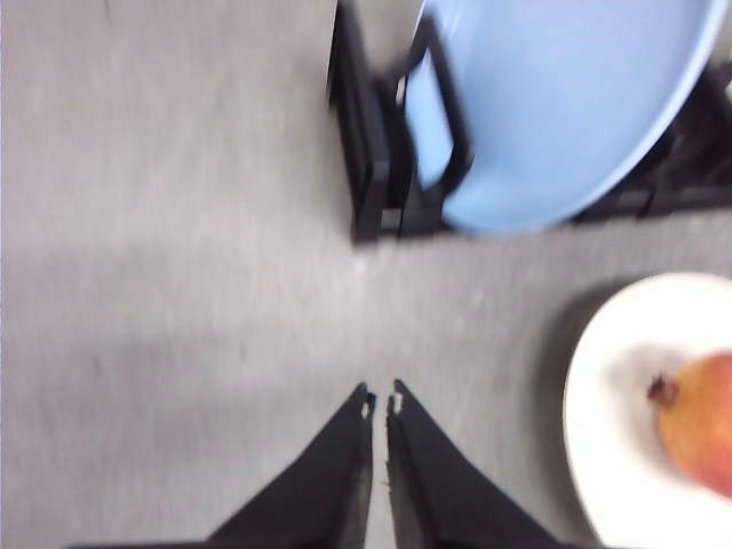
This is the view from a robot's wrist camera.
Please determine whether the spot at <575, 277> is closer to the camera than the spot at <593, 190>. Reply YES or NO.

NO

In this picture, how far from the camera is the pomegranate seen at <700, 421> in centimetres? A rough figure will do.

26 centimetres

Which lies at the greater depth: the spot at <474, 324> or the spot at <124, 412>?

The spot at <474, 324>

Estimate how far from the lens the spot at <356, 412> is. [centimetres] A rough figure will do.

11 centimetres

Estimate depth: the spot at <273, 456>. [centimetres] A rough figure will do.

27 centimetres

